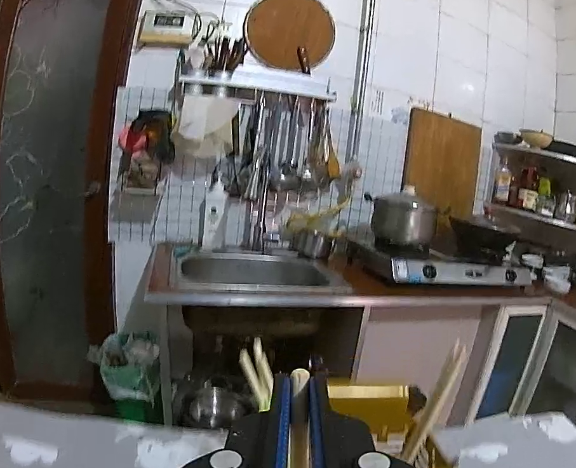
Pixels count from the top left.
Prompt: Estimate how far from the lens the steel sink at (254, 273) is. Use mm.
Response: 1201 mm.

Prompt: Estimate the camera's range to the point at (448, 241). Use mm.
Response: 1610 mm.

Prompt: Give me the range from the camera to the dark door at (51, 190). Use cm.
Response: 132.6 cm.

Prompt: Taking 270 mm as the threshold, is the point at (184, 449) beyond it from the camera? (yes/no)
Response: Yes.

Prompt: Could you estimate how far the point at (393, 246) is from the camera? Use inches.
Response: 53.5 in.

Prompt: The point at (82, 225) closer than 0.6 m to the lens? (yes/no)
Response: No.

